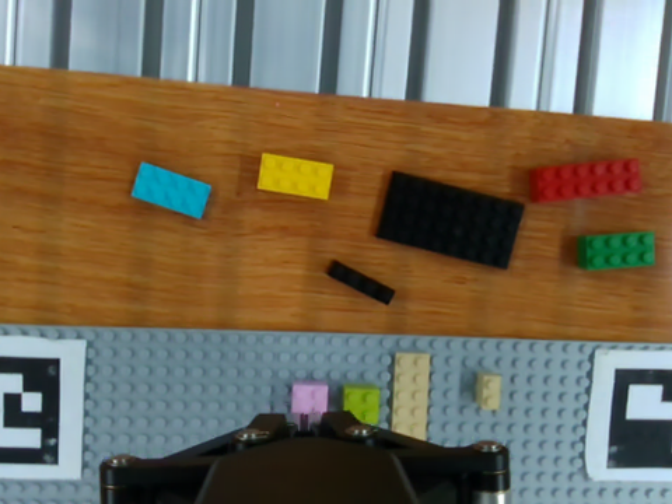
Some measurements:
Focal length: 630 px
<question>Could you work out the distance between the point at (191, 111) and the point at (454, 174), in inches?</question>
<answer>approx. 4.9 in</answer>
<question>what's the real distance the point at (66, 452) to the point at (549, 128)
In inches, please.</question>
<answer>approx. 10.6 in</answer>
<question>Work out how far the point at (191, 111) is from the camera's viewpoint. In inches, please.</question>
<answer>approx. 11.2 in</answer>
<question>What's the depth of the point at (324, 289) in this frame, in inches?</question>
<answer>approx. 11.6 in</answer>
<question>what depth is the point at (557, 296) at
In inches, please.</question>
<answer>approx. 12.1 in</answer>
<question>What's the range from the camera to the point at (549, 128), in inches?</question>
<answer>approx. 11.9 in</answer>
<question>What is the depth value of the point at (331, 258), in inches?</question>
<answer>approx. 11.6 in</answer>
